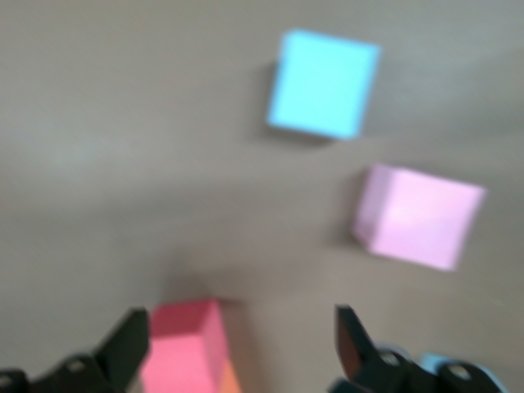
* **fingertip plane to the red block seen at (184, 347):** 81 mm
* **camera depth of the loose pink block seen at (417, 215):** 225 mm
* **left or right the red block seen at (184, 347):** left
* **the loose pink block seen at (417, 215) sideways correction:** right 121 mm
